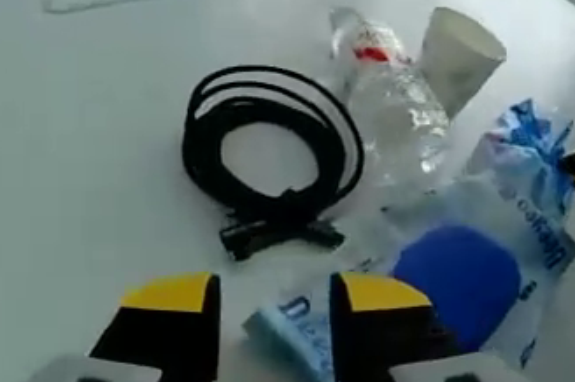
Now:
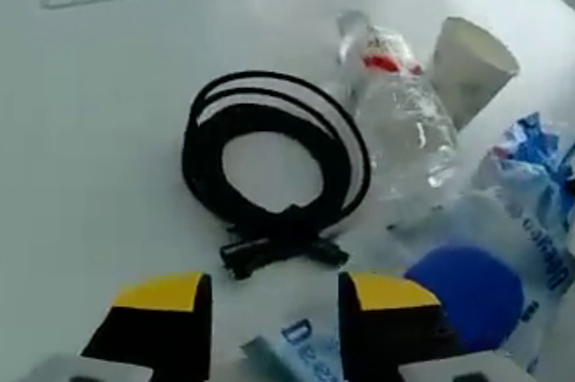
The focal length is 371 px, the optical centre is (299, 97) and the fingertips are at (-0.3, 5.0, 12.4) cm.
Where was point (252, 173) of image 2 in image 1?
[250, 161]
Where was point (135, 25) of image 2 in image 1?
[134, 27]
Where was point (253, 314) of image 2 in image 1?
[252, 292]
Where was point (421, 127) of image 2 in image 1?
[413, 112]
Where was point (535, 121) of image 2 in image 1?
[528, 108]
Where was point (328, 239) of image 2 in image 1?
[324, 221]
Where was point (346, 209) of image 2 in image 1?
[341, 191]
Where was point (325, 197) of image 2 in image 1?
[320, 182]
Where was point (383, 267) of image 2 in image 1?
[376, 252]
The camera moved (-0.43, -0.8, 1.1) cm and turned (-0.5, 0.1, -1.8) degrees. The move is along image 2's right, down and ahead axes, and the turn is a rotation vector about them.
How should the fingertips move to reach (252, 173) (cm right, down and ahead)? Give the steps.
Match in image 1: (250, 161)
Lens distortion: small
Corrected for the turn = (250, 161) rotated by (0.5, -0.1, 1.8) degrees = (247, 156)
Disparity in y = 156 - 173 = -17 px
Pixels from centre = 156 - 97 = 59 px
Depth = (focal length * move down - pixels from centre * move ahead) / disparity = (371 * (-0.8) - 59 * 1.1) / (-17) = (-296.8 - 64.9) / (-17) = -361.7 / (-17) = 21.3 cm
Right of the camera = (x - centre x) * depth / focal length = (252 - 299) * 21.3 / 371 = -2.7 cm
Down from the camera = (y - centre y) * depth / focal length = (173 - 97) * 21.3 / 371 = 4.4 cm
From the fingertips = (right, down, depth) - fingertips = (-2.7, 4.4, 21.3) - (-0.3, 5.0, 12.4) = (-2.4, -0.6, 8.9) cm
Between the fingers? no
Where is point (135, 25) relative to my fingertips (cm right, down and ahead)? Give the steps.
Match in image 1: (134, 27)
Lens distortion: too large to triangulate
Depth: about 29.0 cm
Right of the camera: about -13.9 cm
Down from the camera: about -6.1 cm
From the fingertips = (right, down, depth) - fingertips = (-13.9, -6.1, 29.0) - (-0.3, 5.0, 12.4) = (-13.6, -11.1, 16.6) cm
Between the fingers? no
